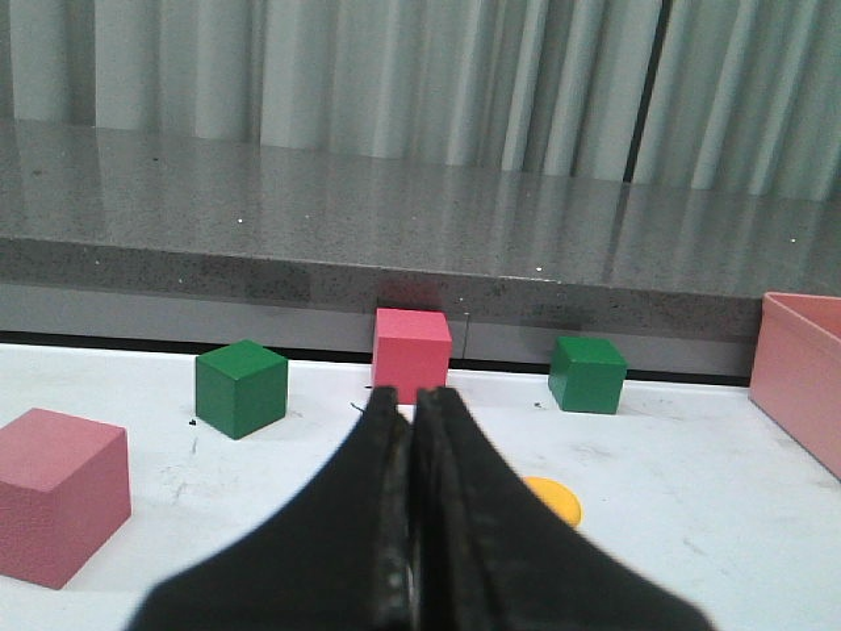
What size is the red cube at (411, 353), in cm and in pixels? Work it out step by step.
Physical size ≈ 8.0 cm
Edges: (408, 403), (415, 310)
Size in pixels = √((415 - 408)² + (403 - 310)²) = 93 px
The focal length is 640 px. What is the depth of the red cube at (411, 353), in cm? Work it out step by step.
Depth = focal length · physical size / size in pixels = 640 · 8.0 / 93 = 55.1 cm
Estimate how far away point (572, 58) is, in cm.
112.8
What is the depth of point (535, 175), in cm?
116.9
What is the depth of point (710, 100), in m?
1.191
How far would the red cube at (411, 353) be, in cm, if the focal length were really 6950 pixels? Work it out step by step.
Depth = focal length · physical size / size in pixels = 6950 · 8.0 / 93 = 597.8 cm
